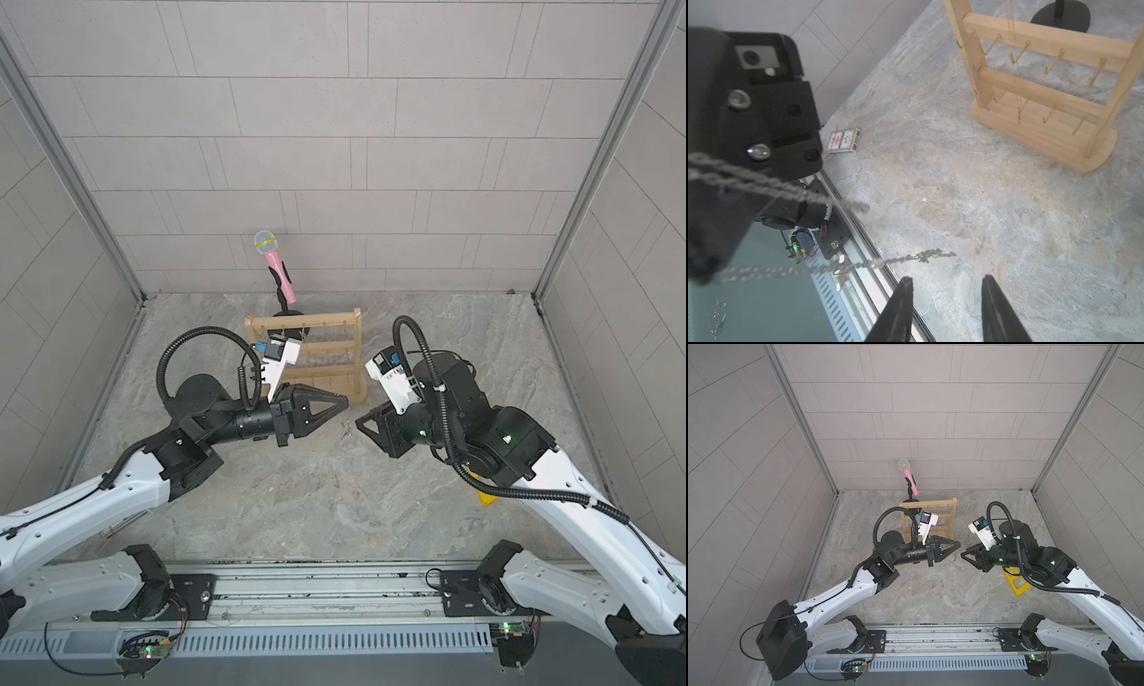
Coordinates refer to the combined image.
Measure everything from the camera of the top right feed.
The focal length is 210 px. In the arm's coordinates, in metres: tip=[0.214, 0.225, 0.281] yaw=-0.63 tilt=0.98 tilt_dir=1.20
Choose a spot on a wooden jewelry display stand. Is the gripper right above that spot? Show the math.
Wooden jewelry display stand: pixel (1045, 41)
Going straight down, the gripper lands at: (1010, 281)
Offset right in the picture ~ 0.085 m
Offset up in the picture ~ 0.220 m
Picture right, in the arm's axes = (cos(yaw), sin(yaw)) = (cos(-0.63), sin(-0.63)) = (0.808, -0.589)
Picture up, in the arm's axes = (-sin(yaw), cos(yaw)) = (0.589, 0.808)
Move = offset right * picture right + offset up * picture up = 0.085 * (0.808, -0.589) + 0.220 * (0.589, 0.808) = (0.198, 0.128) m
Goal = tip + move = (0.214, 0.225) + (0.198, 0.128) = (0.412, 0.353) m
Distance to move = sqrt(0.198**2 + 0.128**2) = 0.236 m
Lined up (within 0.02 m)? 0.236 >= 0.02, so no
